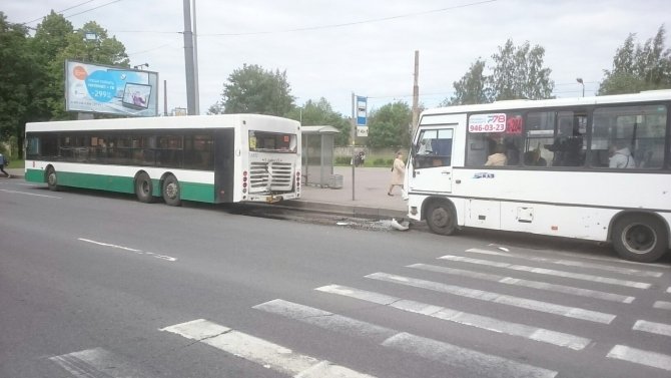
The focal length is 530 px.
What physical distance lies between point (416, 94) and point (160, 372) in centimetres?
2492

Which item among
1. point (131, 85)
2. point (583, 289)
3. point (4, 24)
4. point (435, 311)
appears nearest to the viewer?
point (435, 311)

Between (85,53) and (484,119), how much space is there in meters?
47.4

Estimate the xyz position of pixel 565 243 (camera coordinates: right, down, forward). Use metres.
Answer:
(4.71, 1.11, 10.89)

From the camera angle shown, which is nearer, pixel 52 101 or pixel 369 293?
pixel 369 293

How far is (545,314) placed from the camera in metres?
5.75

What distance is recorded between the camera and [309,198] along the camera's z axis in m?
17.9

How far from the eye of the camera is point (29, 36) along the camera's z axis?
54.2m

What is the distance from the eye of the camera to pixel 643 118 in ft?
28.8

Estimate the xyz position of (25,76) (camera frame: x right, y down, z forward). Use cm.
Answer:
(-2898, -1049, 4969)

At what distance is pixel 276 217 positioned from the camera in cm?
1468

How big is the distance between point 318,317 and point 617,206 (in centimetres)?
613

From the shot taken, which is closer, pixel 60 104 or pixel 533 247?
pixel 533 247

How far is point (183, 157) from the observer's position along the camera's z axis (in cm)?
1587

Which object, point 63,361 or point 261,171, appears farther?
point 261,171

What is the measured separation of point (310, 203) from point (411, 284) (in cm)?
978

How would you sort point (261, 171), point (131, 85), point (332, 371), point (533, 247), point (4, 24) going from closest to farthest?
point (332, 371)
point (533, 247)
point (261, 171)
point (131, 85)
point (4, 24)

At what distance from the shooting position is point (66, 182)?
20.3m

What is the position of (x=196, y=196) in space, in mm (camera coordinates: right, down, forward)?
(-4049, 205, 15516)

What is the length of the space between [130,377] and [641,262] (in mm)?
8214

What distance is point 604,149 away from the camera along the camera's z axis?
9203mm

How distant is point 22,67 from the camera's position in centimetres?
4897

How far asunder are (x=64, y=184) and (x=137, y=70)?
1371 cm
